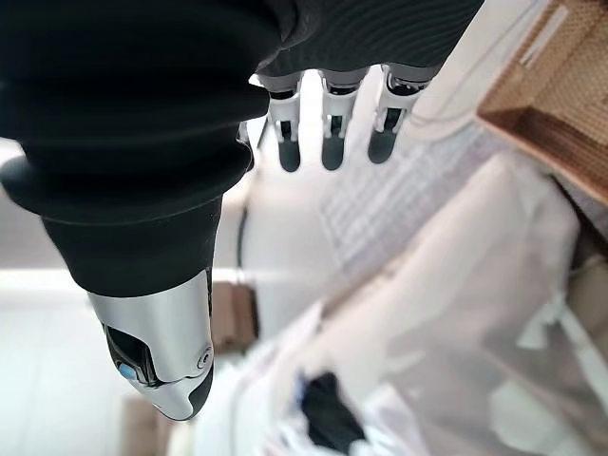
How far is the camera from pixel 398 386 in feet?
1.29

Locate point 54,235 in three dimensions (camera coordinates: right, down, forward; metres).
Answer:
(-0.053, -0.001, 0.066)

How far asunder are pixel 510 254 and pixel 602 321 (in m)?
0.12

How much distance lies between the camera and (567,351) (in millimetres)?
357

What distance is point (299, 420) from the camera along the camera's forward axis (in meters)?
0.52

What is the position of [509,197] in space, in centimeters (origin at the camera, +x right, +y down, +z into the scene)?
(31.1, -6.3, 42.8)

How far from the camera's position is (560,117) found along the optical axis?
0.47 m

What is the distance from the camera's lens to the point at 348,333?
51.3 cm

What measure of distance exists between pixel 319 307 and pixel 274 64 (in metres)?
0.89

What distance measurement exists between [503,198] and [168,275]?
49.3 centimetres

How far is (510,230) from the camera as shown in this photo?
1.332ft

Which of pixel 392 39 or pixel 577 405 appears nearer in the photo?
pixel 392 39

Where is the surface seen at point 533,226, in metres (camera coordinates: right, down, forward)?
(0.323, -0.020, 0.400)

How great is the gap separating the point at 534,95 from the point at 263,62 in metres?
0.62

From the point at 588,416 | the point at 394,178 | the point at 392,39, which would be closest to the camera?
the point at 392,39

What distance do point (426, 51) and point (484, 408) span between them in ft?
1.26

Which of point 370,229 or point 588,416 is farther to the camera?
point 370,229

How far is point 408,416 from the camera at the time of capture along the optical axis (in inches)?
14.74

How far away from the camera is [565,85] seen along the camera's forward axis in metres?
0.47

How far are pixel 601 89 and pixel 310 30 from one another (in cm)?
59.2

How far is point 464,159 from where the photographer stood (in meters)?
0.76

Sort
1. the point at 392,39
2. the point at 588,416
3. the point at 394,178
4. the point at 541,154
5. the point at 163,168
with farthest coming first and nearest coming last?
the point at 394,178, the point at 541,154, the point at 588,416, the point at 392,39, the point at 163,168
